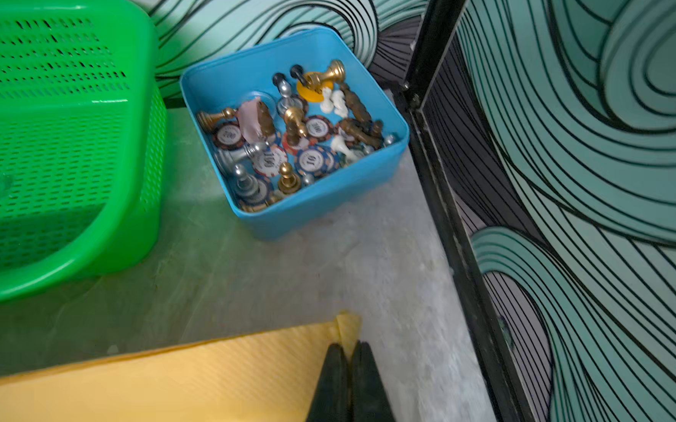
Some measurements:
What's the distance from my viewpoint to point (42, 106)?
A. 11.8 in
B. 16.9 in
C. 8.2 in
A. 11.8 in
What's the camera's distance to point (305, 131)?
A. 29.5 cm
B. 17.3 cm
A. 29.5 cm
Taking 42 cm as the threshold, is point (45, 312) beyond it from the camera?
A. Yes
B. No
B. No
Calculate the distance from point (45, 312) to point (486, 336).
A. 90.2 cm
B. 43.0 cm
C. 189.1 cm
B. 43.0 cm
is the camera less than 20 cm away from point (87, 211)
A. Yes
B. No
B. No
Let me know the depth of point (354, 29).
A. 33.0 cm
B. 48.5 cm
A. 33.0 cm
